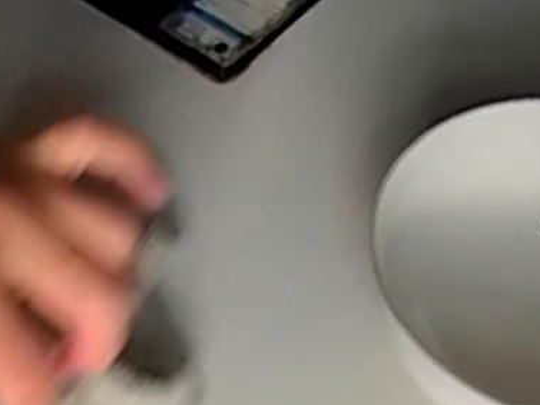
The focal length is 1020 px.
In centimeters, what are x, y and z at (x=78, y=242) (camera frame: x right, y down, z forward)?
(-5.9, 1.2, 31.0)

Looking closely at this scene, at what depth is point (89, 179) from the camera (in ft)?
1.063

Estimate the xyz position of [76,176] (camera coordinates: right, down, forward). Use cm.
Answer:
(-6.2, -0.8, 32.4)

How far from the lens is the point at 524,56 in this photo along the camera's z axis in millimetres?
474

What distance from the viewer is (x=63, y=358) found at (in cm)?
30.2

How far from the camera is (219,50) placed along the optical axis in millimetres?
486

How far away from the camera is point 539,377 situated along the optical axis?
1.175ft

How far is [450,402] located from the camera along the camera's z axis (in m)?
0.340

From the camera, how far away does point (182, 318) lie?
389 mm

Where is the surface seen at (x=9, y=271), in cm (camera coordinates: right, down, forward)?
(-7.8, 2.0, 29.6)

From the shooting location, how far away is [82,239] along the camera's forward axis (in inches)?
12.24

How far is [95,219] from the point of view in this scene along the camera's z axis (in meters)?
0.314
